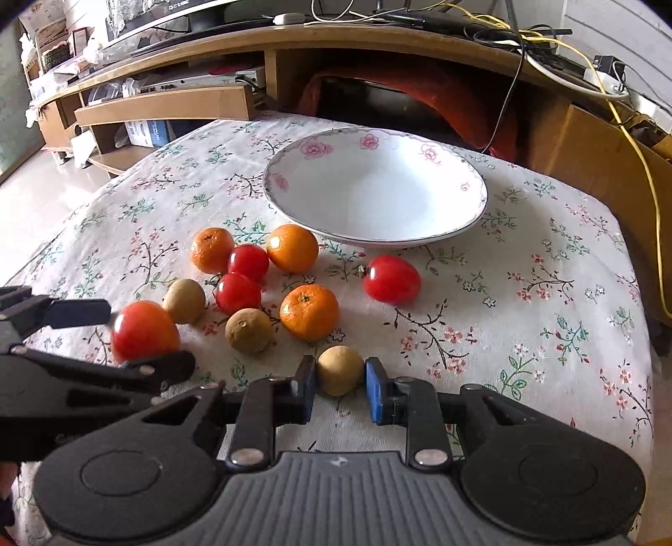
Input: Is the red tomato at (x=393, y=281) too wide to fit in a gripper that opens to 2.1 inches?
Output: no
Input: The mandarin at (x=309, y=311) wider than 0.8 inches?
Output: yes
